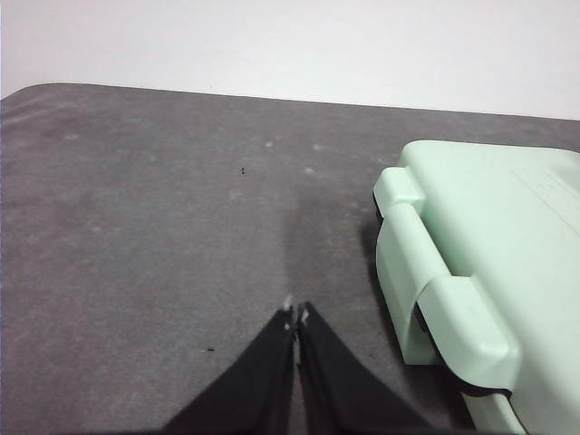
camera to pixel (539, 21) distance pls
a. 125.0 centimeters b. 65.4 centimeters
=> b
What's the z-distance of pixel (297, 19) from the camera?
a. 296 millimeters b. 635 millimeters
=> b
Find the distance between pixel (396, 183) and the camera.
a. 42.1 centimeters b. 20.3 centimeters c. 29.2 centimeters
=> c
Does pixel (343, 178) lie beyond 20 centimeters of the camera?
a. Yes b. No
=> a
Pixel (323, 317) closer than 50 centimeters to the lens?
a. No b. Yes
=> b
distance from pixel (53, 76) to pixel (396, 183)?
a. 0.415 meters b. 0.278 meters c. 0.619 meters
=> c
